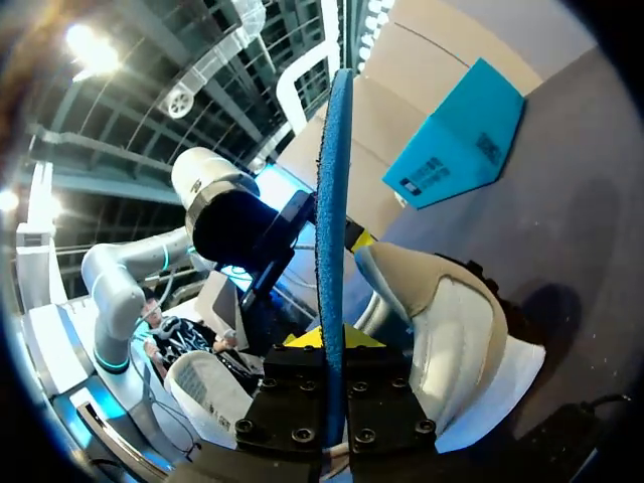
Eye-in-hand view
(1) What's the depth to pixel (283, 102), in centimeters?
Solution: Looks like 422.2 cm.
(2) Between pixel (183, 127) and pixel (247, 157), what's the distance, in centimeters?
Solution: It comes to 238.9 cm.
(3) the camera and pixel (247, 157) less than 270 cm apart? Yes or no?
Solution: No
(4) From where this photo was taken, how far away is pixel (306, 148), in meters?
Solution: Looks like 1.922 m.
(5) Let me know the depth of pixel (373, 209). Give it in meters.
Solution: I'd say 1.964 m.
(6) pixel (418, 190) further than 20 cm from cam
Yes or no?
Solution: Yes
